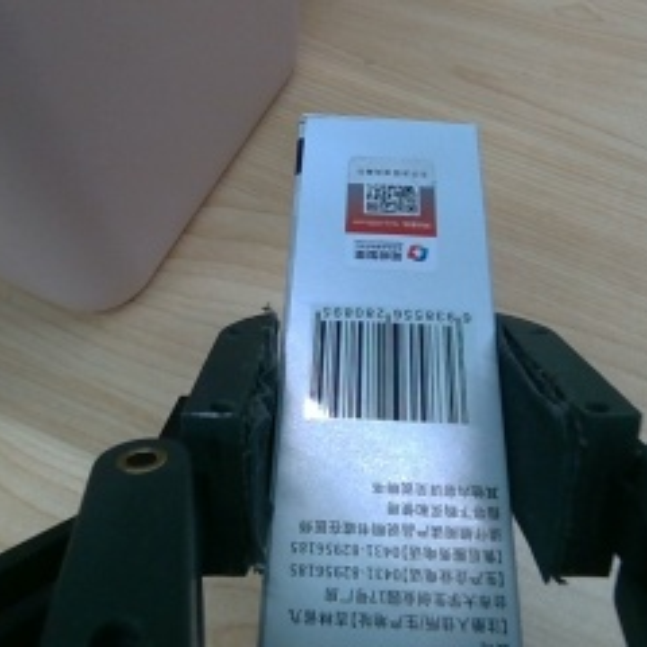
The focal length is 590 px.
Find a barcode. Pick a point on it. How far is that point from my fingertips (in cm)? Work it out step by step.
Where the fingertips would meet: pixel (377, 357), depth ≈ 11.2 cm
Barcode: pixel (389, 365), depth ≈ 9.0 cm
Ahead = object depth - fingertip depth = 9.0 - 11.2 = -2.2 cm
Right of the fingertips ≈ 0.0 cm
Down from the fingertips ≈ 0.0 cm
Straight-line distance = √(ahead² + right² + down²) = √((-2.2)² + 0.0² + 0.0²) = 2.2 cm
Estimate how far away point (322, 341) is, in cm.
9.3
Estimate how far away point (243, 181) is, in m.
0.218
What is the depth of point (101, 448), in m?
0.175
